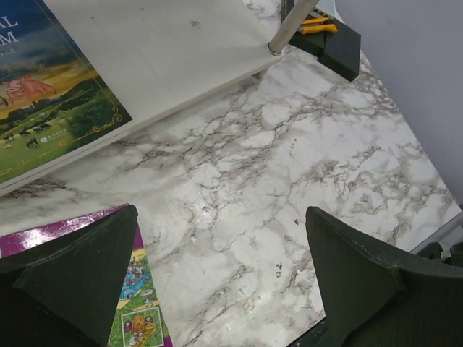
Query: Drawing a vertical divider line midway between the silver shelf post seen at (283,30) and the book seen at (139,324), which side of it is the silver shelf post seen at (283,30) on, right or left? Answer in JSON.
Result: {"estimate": "right"}
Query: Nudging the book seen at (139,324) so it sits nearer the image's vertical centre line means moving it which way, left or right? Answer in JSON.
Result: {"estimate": "right"}
